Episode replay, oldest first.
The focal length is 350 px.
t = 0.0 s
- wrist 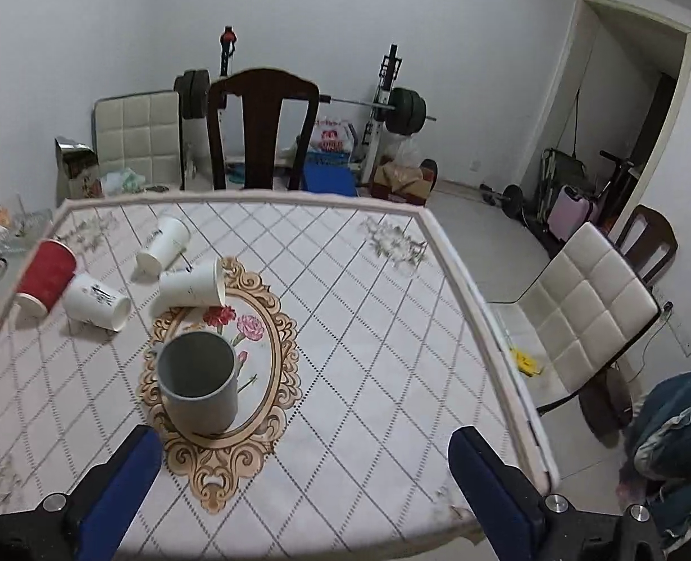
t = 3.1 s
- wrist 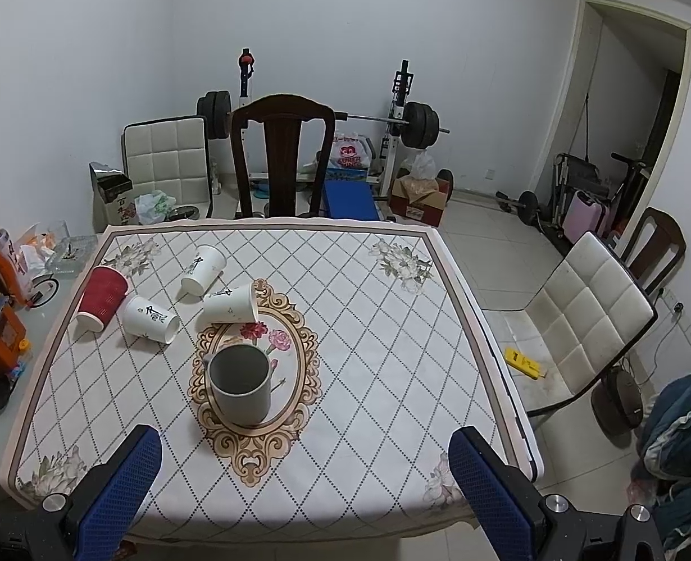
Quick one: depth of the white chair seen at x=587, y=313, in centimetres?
I'd estimate 92.1 centimetres.
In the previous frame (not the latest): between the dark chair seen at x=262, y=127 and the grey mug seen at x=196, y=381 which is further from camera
The dark chair is farther.
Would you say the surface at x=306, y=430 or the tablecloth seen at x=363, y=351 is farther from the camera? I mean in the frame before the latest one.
The tablecloth seen at x=363, y=351 lies farther out.
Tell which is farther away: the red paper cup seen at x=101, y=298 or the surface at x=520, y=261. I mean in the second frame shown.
It's the surface at x=520, y=261.
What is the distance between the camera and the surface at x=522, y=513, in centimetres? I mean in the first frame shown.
I'd estimate 6.3 centimetres.
